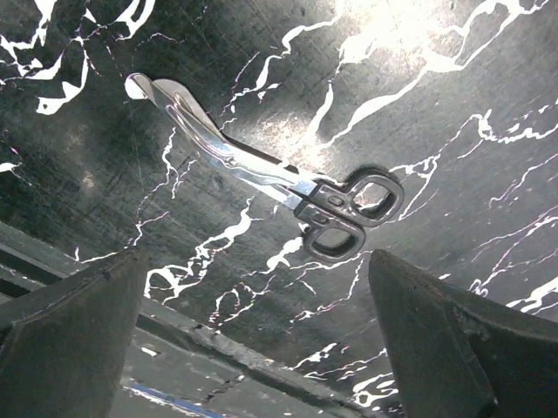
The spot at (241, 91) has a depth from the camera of 6.4 in.
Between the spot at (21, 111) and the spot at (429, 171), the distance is 7.6 in.
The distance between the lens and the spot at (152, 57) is 5.9 in.
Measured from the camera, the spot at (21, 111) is 6.2 in away.
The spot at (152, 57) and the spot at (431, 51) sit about 4.5 in from each other.
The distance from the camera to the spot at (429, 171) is 7.7 in.
